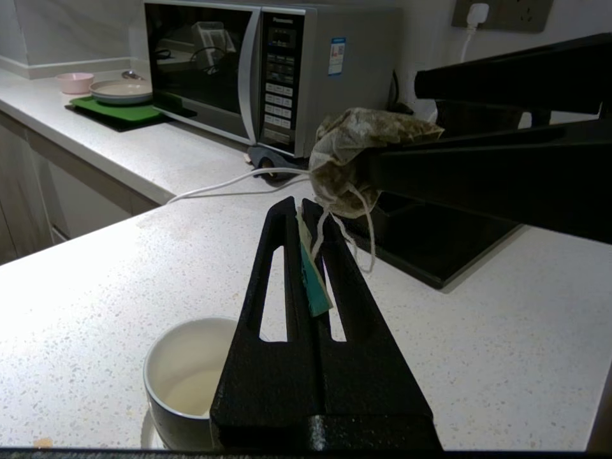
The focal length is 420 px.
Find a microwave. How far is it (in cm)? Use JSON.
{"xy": [266, 65], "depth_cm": 76.3}
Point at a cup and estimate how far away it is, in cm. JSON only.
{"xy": [187, 356], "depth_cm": 32.9}
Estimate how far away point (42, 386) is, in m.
0.383
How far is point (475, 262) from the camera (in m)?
0.577
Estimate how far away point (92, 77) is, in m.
1.299
